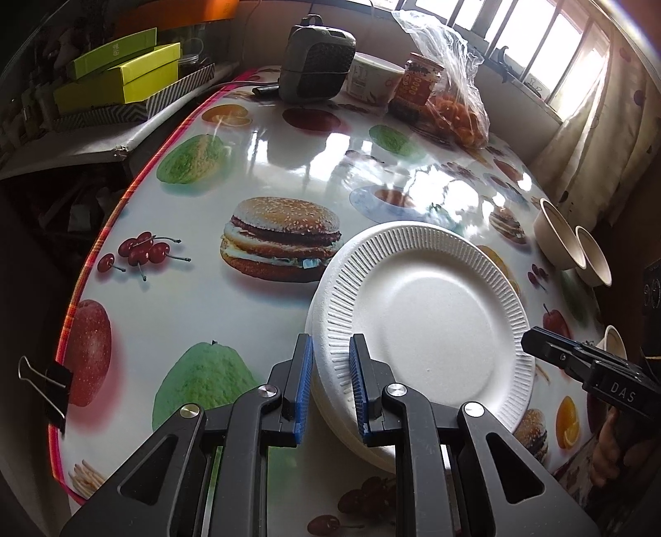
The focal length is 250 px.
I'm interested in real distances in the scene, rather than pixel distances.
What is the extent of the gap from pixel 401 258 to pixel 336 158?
15.6 centimetres

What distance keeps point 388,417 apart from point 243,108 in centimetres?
38.8

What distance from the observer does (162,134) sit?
31.0cm

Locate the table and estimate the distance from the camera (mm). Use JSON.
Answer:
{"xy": [269, 165], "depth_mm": 233}

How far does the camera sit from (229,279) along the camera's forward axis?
6.56 inches

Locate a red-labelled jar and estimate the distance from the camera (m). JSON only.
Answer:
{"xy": [417, 83], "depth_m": 0.320}

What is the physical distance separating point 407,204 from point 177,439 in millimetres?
265

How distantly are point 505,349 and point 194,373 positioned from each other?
0.218 meters

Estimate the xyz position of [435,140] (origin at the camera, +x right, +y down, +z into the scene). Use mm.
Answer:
(190, -244, 377)

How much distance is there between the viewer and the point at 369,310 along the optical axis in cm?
15.2

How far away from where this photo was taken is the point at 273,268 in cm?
17.8

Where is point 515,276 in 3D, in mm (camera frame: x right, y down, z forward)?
(221, -2, 242)

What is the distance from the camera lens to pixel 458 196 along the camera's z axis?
0.945 ft

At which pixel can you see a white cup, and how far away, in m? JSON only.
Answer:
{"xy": [372, 78], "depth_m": 0.349}

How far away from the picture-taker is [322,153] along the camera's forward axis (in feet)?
0.863

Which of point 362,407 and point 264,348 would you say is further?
point 264,348

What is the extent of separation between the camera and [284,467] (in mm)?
114

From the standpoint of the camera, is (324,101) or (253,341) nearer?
(253,341)

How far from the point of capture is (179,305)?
0.148m

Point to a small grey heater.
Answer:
(318, 57)

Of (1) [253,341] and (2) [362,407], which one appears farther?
(1) [253,341]

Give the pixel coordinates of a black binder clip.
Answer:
(54, 388)
